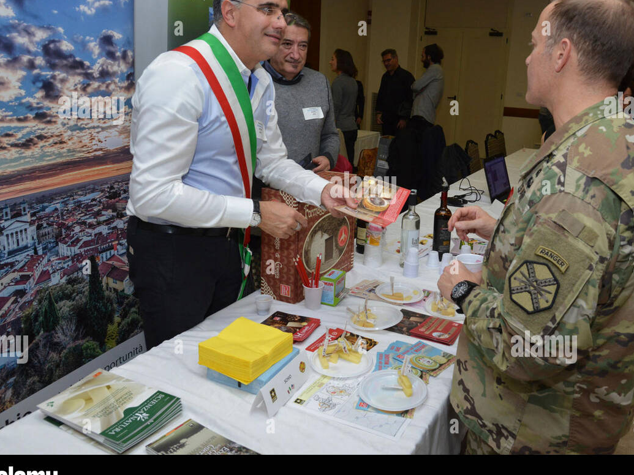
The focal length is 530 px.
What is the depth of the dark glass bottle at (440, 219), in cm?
233.2
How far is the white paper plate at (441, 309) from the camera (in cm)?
178.7
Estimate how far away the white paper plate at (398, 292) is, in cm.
192.2
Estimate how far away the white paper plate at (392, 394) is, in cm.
131.5
